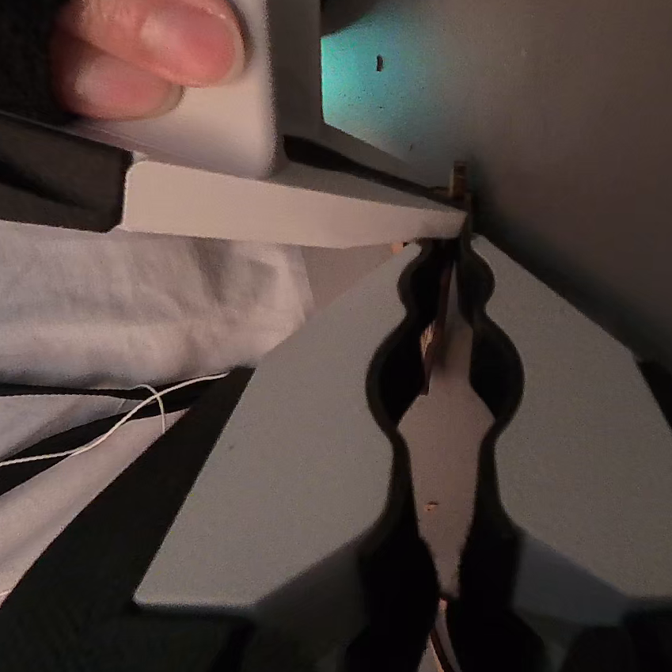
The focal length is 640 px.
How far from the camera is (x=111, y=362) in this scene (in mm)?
388

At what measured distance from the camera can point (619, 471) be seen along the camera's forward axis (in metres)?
0.074

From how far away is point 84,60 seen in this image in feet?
0.364

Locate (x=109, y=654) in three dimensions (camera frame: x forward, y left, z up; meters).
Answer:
(0.067, 0.020, -0.030)

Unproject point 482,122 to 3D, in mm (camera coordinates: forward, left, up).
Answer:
(137, -33, 48)

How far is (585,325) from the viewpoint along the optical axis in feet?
0.322

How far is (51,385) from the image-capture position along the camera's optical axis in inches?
15.31

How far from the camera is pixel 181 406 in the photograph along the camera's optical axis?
1.287ft

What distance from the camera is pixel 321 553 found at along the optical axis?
71 millimetres

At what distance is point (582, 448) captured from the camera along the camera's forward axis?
0.078 meters

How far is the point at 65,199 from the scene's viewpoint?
0.392 feet
